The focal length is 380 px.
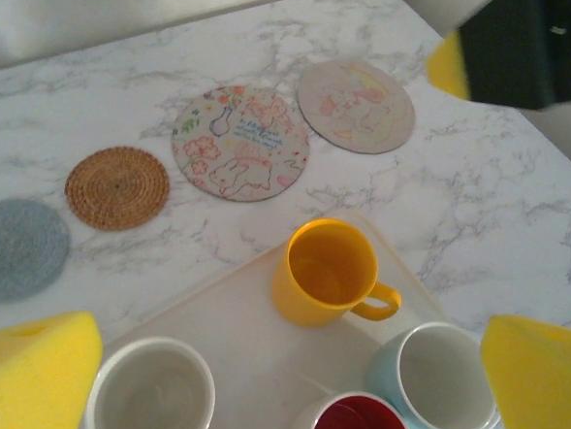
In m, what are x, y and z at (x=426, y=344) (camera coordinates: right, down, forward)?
(0.125, 0.115, 0.335)

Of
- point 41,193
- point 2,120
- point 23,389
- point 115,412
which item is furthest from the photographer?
point 2,120

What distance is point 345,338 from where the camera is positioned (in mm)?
391

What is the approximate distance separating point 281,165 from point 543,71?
13.21 inches

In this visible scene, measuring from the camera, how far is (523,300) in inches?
17.88

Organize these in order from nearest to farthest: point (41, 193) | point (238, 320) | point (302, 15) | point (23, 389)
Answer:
point (23, 389) < point (238, 320) < point (41, 193) < point (302, 15)

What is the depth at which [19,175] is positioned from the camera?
0.411m

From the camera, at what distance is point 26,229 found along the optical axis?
0.380 metres

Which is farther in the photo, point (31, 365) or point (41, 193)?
point (41, 193)

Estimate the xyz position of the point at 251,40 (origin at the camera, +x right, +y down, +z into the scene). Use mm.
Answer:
(-52, -266, 579)

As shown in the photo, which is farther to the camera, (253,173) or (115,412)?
(253,173)

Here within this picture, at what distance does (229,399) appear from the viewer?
0.345 m

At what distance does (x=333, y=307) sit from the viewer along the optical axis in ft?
0.990

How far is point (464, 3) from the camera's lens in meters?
0.673

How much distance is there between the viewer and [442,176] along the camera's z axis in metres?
0.522

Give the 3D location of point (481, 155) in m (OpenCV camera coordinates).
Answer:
(0.289, -0.086, 0.555)

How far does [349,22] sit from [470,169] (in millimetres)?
323

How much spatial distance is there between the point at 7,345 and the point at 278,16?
648 mm

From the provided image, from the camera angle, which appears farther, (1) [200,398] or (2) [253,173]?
(2) [253,173]

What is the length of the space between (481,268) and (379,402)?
0.832 feet

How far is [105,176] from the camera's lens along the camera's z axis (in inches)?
16.71

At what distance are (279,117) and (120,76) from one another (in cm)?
21.7

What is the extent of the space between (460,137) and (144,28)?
49.3cm
